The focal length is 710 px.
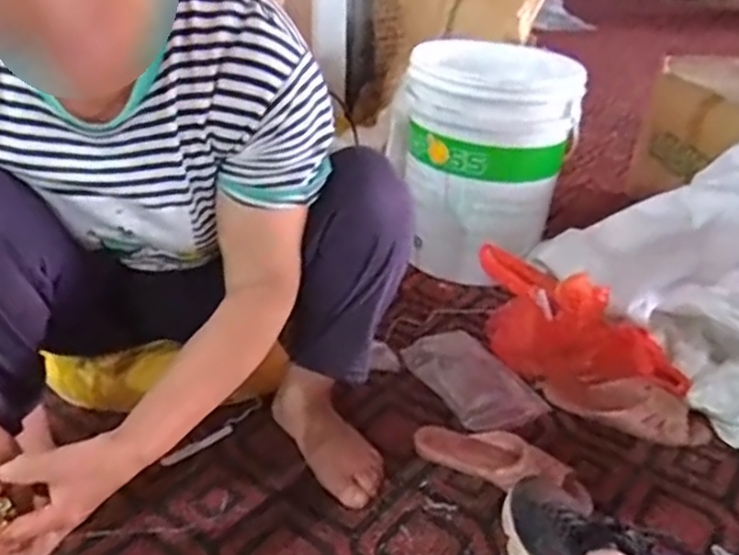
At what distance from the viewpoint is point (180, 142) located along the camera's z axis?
62.1 cm

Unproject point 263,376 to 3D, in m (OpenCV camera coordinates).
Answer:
(-0.143, 0.133, 0.955)

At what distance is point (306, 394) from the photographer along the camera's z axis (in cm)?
83.6

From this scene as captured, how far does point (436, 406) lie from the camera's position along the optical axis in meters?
0.958

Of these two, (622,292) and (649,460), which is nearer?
(649,460)

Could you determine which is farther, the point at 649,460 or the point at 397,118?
the point at 397,118

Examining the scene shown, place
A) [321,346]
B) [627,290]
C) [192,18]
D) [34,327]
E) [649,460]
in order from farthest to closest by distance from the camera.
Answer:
[627,290], [649,460], [321,346], [34,327], [192,18]

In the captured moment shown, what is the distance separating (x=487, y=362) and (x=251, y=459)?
1.150ft

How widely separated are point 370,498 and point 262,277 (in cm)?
29.4

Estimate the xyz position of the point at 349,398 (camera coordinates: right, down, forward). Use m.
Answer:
(-0.027, 0.160, 0.938)

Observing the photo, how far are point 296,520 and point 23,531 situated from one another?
0.293m

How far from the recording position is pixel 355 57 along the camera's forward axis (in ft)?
5.831

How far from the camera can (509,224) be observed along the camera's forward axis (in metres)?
1.196

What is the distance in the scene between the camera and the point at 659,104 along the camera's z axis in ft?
4.672

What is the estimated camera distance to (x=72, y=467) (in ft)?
1.950

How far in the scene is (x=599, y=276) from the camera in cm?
115.1

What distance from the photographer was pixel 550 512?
71.1cm

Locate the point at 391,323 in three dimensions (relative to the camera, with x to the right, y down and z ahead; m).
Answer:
(0.033, 0.070, 1.077)

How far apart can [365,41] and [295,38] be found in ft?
3.872

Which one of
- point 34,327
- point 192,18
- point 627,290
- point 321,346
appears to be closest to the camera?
point 192,18

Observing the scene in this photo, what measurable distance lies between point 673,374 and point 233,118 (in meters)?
0.729

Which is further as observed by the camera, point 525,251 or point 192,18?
point 525,251

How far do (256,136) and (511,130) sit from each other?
0.620 m
